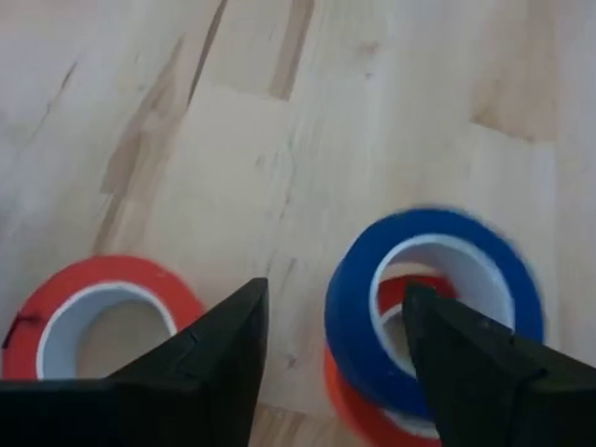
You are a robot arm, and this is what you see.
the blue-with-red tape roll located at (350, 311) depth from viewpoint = 5.0 inches.
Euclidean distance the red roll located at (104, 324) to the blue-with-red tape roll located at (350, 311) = 3.6 inches.
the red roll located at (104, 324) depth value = 5.8 inches.
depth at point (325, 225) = 6.8 inches.
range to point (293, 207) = 6.8 inches.
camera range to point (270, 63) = 7.9 inches.
